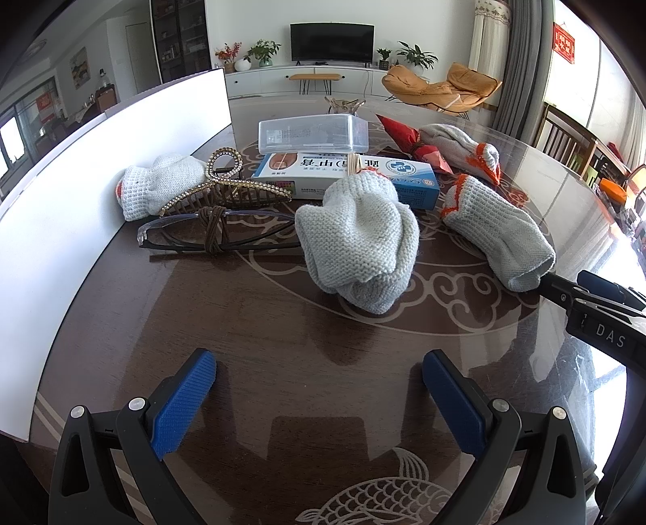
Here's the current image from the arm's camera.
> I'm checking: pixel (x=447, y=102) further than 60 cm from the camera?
yep
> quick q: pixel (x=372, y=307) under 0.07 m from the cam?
nope
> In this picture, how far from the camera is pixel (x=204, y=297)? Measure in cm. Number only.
14.5
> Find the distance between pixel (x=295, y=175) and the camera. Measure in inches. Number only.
7.1
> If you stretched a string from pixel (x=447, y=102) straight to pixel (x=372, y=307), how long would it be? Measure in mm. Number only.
1893
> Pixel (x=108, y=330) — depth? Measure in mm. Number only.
129
